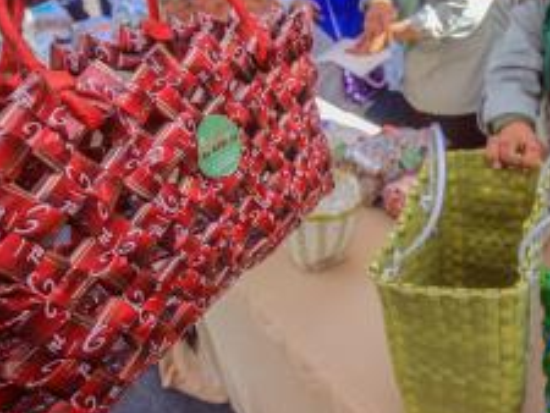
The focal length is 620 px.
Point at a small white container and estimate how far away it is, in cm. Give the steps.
Pixel: (328, 228)
Edges: (304, 270), (355, 177)
Apparent size = √((355 - 304)² + (270 - 177)²) = 106 px
Real size ≈ 15.1 cm
Depth = focal length × real size / apparent size = 620 × 15.1 / 106 = 88.3 cm
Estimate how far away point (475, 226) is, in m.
0.784
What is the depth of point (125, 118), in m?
0.560
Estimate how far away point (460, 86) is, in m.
1.768
